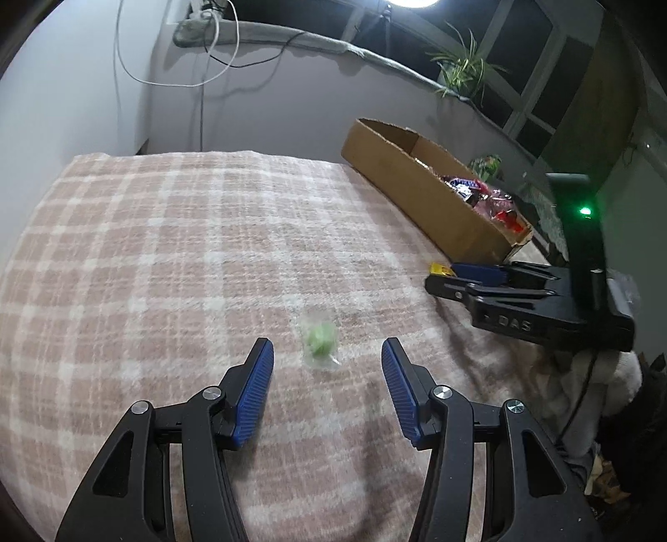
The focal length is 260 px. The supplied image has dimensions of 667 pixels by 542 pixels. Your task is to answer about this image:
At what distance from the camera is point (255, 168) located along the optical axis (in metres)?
0.239

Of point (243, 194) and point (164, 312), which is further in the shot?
point (243, 194)

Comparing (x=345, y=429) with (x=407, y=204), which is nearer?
(x=345, y=429)

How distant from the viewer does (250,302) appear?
0.473ft

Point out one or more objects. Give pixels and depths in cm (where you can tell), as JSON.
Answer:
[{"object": "plaid blanket", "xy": [175, 250], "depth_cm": 14.8}, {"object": "potted plant", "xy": [463, 67]}, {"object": "small green candy", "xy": [319, 344], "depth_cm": 13.4}, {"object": "box", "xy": [400, 184], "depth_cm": 26.1}]

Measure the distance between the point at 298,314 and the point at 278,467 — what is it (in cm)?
8.7

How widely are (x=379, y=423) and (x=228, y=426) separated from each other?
8.4 centimetres

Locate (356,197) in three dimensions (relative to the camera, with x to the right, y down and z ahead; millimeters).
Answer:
(30, -85, 264)

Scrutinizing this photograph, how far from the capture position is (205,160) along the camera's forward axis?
223mm

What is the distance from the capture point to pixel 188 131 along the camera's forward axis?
19.71 inches

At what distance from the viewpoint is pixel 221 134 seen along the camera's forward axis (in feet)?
1.775

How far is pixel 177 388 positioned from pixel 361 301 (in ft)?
0.409

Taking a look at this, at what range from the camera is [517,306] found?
0.122 m

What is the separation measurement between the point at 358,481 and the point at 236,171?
26.3 centimetres

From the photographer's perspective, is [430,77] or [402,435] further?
[430,77]

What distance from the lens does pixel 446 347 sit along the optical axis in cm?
16.8

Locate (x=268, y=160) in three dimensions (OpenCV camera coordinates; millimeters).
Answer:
(-67, -130, 259)

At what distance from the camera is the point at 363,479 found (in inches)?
3.76
